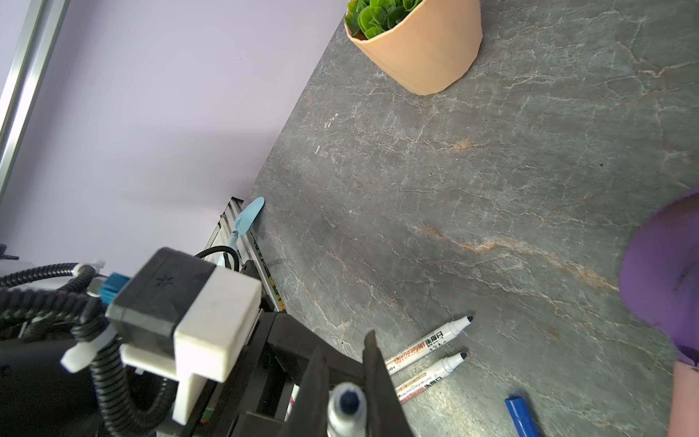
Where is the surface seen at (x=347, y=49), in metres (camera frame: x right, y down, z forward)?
(-0.004, -0.311, 0.509)

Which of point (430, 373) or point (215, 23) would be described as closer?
point (430, 373)

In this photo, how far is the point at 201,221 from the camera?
26.91 inches

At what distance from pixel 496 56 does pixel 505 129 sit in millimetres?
92

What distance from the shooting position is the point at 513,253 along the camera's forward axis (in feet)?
0.81

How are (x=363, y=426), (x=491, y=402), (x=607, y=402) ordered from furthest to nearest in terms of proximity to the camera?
(x=491, y=402), (x=607, y=402), (x=363, y=426)

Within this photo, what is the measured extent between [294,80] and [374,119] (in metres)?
0.29

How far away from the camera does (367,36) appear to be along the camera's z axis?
0.28m

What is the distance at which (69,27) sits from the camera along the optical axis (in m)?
0.40

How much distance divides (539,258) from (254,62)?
59.2cm

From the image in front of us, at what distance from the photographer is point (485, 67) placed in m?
0.31

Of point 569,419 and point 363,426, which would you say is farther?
point 569,419

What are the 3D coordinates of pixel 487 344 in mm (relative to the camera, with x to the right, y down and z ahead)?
(125, 107, 243)

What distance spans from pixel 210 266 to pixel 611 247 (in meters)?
0.28

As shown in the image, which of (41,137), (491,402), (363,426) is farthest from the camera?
(41,137)

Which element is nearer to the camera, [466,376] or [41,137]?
[466,376]

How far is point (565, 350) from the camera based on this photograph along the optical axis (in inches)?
8.23

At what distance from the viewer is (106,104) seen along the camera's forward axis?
0.47 m

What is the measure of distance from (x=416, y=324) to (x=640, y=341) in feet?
0.55

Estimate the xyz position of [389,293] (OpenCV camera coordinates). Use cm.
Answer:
(4.9, 8.5, 31.9)

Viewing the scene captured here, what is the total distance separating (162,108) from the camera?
1.683 ft

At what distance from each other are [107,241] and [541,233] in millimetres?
814

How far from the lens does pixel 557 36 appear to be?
26.7cm
